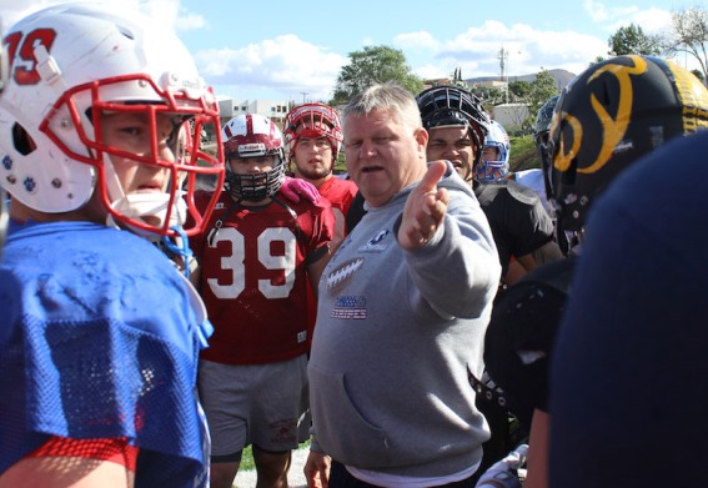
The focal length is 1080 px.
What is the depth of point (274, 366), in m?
3.414
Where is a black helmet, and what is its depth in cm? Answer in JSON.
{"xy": [453, 111], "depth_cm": 331.9}
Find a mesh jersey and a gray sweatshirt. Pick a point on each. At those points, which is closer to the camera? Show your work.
Mesh jersey: at (260, 277), depth ≈ 342.1 cm
Gray sweatshirt: at (403, 342), depth ≈ 253.9 cm
Comparison: 253.9 < 342.1
Closer: gray sweatshirt
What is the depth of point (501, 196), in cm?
320.6
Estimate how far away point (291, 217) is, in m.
3.495
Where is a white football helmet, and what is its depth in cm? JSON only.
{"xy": [254, 146], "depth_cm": 358.1}
